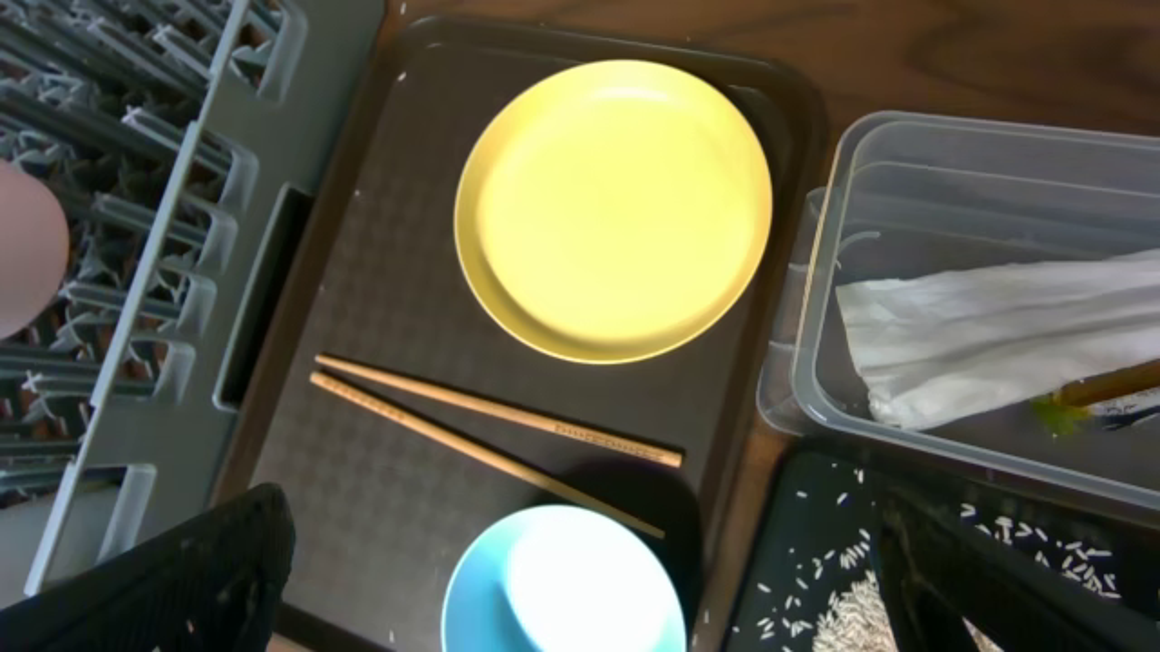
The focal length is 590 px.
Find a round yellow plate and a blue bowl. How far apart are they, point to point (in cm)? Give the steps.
Round yellow plate: at (613, 201), depth ~ 36.1 cm
Blue bowl: at (513, 613), depth ~ 32.6 cm
Gap in the image plane ~ 24.3 cm
Depth gap = 36.1 - 32.6 = 3.5 cm
Distance = sqrt(gap in the image plane**2 + depth gap**2) = sqrt(24.3**2 + 3.5**2) = 24.6 cm
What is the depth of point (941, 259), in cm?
31.7
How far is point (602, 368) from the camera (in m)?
0.346
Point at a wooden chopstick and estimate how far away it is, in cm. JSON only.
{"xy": [655, 453], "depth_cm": 33.0}
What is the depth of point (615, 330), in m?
0.345
